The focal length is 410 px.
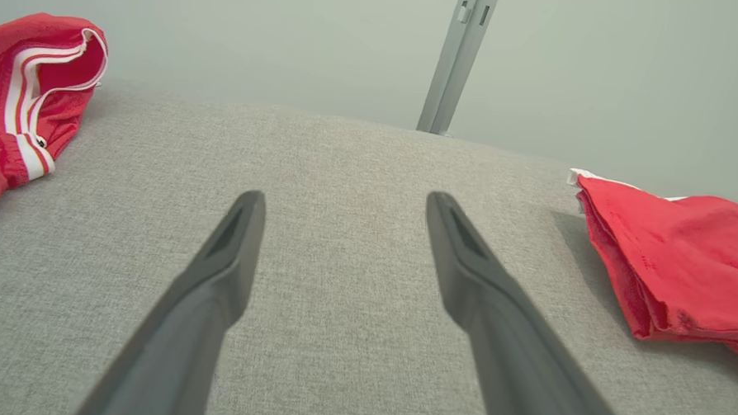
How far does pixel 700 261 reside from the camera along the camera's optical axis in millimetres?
286

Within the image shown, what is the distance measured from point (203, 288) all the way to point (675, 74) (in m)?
0.997

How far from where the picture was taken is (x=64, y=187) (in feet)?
0.806

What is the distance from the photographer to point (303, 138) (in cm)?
37.8

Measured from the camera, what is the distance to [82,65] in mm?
299

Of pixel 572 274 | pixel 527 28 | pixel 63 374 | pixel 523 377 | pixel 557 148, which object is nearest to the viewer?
pixel 523 377

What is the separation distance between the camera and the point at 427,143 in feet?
1.461

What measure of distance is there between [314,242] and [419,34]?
0.557 metres

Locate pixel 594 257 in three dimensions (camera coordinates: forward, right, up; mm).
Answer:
(334, 178, -39)

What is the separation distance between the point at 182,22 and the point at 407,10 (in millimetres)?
377

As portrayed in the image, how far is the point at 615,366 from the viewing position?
0.831 feet

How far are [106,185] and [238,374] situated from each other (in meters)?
0.166

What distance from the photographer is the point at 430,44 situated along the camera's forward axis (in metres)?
0.713

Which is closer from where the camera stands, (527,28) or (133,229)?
(133,229)

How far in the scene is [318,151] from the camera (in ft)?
1.188

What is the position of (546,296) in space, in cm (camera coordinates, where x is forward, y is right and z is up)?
(28.4, 11.9, -6.0)

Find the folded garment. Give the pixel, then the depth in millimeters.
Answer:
(696, 269), 281 millimeters

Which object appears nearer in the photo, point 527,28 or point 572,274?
point 572,274
